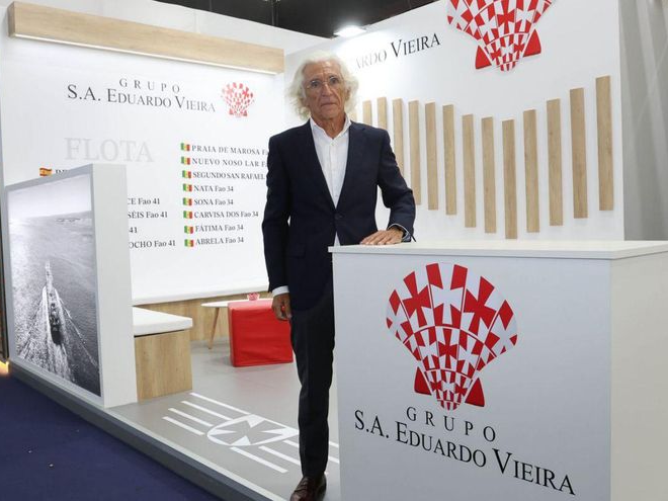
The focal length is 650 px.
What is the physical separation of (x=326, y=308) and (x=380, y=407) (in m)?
0.49

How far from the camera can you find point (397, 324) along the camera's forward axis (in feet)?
5.67

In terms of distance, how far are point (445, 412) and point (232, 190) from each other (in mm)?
5215

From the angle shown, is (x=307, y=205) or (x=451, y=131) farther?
(x=451, y=131)

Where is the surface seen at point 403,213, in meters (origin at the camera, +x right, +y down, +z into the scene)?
(0.24, -0.13, 2.24)

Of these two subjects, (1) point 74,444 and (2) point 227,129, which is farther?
(2) point 227,129

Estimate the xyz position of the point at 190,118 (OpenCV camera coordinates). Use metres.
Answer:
(-1.37, -1.26, 6.28)

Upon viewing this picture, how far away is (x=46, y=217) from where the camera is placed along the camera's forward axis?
4.29 m

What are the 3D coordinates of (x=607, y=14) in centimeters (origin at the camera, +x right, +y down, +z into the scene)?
(190, -164, 453)

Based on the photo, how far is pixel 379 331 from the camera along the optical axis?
1.78 m

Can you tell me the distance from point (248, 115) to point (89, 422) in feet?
12.6

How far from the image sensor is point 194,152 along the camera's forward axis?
6301 mm

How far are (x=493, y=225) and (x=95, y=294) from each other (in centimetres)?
302

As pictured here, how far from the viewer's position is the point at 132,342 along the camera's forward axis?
388 cm

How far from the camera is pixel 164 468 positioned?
3.07 m

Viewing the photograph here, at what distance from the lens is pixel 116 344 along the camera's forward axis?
382 cm

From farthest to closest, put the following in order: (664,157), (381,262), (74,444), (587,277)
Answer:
1. (664,157)
2. (74,444)
3. (381,262)
4. (587,277)

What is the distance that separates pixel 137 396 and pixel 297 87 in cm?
250

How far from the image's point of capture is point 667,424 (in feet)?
5.01

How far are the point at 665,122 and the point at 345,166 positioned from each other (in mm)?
3878

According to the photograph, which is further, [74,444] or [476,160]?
[476,160]

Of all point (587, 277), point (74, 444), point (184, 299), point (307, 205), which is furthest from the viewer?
point (184, 299)

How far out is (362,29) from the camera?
20.4 ft
